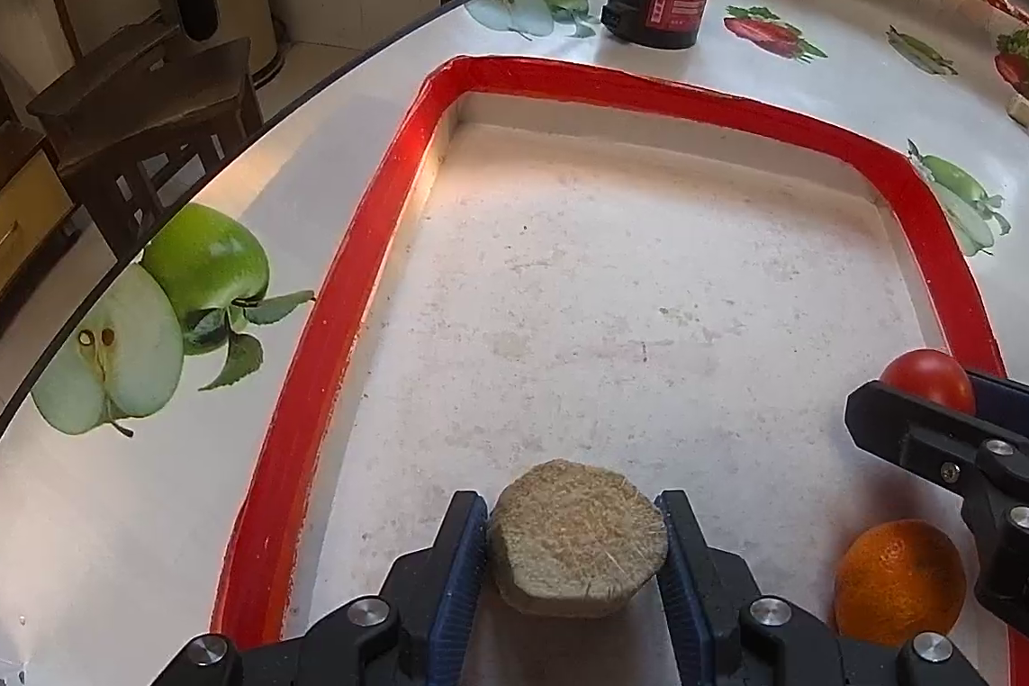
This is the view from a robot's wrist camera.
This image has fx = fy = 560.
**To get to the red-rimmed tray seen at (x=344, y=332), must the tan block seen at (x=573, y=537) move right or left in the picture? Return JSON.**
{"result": "left"}

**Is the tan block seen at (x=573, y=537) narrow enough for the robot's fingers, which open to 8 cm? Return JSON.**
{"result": true}

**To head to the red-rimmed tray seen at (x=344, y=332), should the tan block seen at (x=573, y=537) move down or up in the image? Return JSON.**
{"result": "up"}

